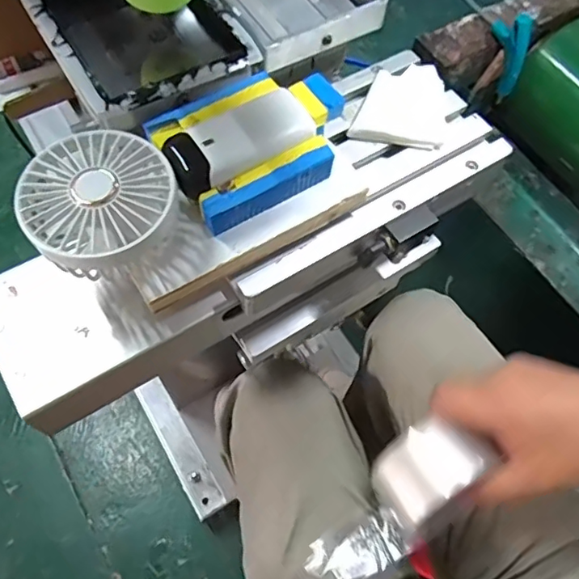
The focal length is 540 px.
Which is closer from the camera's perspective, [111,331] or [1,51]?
[111,331]

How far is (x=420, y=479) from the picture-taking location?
418 millimetres

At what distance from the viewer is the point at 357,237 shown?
0.379 m

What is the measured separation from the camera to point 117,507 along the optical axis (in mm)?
1043

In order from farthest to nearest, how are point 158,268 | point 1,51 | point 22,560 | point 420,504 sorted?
point 22,560 > point 1,51 > point 420,504 > point 158,268

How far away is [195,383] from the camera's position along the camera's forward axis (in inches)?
39.32

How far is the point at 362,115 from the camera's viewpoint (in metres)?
0.418

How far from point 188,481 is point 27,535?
32.3cm

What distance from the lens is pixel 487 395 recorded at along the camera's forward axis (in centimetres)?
39.4

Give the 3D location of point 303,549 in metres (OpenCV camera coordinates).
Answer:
(0.012, 0.225, 0.469)

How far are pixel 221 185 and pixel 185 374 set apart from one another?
2.327ft

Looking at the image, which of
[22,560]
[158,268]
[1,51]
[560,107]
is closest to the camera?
[158,268]

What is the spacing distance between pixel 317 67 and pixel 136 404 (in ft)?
2.762

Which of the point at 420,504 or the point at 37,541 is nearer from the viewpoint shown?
the point at 420,504

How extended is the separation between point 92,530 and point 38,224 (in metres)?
0.911

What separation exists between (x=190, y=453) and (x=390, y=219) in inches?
30.20

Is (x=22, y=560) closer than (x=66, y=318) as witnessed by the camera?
No

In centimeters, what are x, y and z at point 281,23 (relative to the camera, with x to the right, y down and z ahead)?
(-0.7, -20.6, 41.9)

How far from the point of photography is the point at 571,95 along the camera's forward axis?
0.615 meters

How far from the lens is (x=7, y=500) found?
1042 millimetres

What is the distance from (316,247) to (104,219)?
0.459 feet

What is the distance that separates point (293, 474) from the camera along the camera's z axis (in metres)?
0.497

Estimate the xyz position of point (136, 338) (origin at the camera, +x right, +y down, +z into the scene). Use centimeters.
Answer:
(-10.1, 3.2, 35.8)
